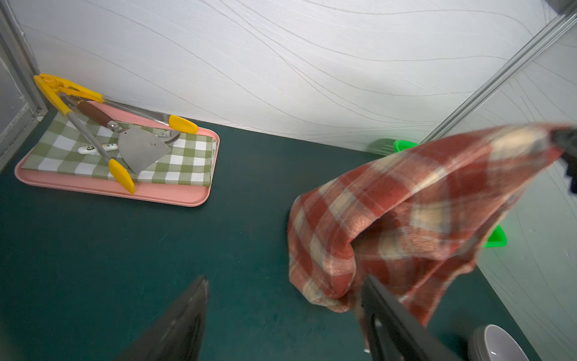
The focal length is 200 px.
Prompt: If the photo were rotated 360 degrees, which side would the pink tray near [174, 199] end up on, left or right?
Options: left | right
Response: left

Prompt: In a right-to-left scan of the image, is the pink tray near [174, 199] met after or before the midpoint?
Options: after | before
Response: after

